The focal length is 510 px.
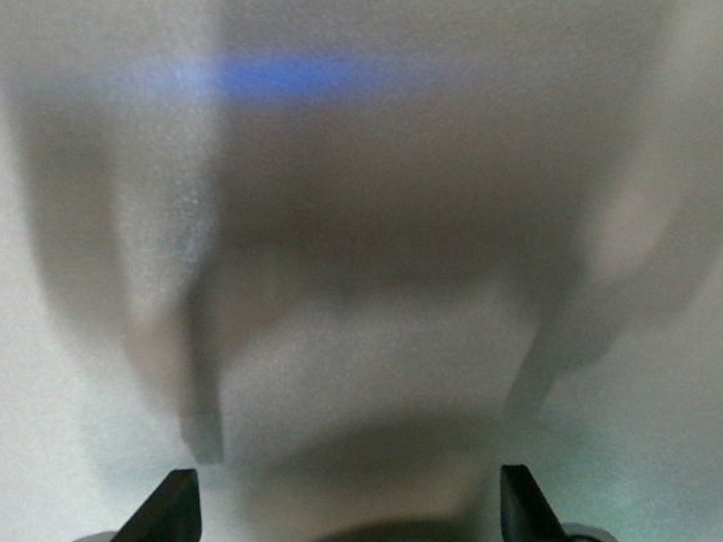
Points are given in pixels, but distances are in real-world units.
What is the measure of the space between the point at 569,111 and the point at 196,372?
11.0cm

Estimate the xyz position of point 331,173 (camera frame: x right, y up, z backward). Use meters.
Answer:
(-0.006, 0.020, -0.107)

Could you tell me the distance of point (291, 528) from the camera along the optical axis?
0.181m

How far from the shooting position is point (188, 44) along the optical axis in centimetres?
9.3

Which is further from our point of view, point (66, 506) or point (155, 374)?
point (66, 506)

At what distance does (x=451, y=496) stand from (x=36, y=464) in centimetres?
13.2

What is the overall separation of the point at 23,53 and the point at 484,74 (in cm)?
8.3

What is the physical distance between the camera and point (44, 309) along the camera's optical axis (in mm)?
122

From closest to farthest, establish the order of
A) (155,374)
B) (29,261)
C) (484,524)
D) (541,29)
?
(541,29)
(29,261)
(155,374)
(484,524)

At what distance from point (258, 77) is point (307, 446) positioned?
0.354 ft

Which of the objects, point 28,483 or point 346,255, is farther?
point 28,483

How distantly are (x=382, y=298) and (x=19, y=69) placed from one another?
8.5cm

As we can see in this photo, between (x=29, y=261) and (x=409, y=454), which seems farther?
(x=409, y=454)

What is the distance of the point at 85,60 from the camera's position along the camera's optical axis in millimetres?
93

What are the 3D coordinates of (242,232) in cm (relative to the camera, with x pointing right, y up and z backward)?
(-2.6, 0.8, -11.4)

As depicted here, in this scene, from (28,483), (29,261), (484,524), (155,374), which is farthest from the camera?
(484,524)

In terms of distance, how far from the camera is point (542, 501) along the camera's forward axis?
0.122 m

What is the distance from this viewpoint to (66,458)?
152 millimetres

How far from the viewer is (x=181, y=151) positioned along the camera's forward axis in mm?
103

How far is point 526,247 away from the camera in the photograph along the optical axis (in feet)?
0.394

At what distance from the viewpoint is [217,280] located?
0.395 feet

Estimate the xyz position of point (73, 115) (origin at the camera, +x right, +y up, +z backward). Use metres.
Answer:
(-0.054, 0.029, -0.098)

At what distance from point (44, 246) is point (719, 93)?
0.480 ft
